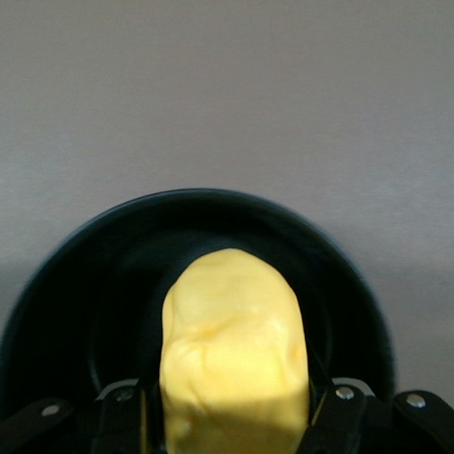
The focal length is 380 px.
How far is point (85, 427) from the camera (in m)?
0.11
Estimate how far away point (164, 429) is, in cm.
12.4
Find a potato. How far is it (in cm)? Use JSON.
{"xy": [231, 347], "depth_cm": 12.1}
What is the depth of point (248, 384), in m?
0.12
